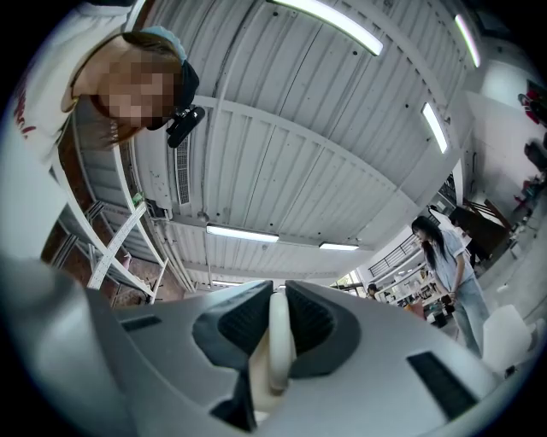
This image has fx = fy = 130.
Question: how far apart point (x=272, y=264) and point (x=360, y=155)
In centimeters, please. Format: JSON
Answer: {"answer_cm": 340.3}

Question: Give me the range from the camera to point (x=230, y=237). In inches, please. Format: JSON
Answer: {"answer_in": 106.2}

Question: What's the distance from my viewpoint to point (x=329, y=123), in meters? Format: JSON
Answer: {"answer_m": 1.397}

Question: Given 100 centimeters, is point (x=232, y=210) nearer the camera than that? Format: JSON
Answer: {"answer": false}

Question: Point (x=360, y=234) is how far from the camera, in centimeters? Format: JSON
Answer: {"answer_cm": 315.3}

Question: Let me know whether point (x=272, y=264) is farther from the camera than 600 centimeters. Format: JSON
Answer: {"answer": false}

